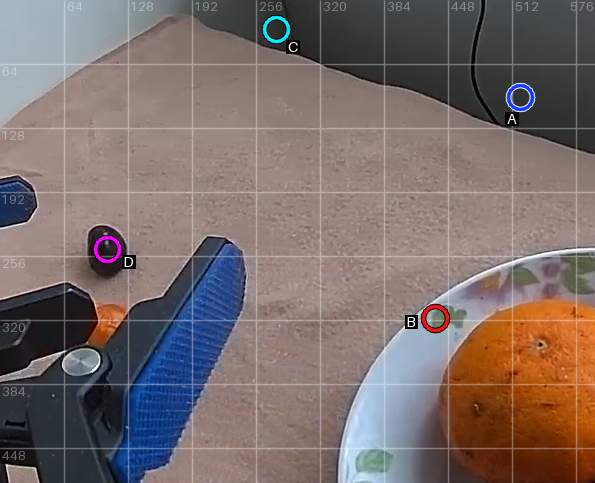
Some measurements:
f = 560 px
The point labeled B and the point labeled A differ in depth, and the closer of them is the point labeled B.
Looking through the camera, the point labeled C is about 61.7 centimeters away.
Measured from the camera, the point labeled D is 30.9 centimeters away.
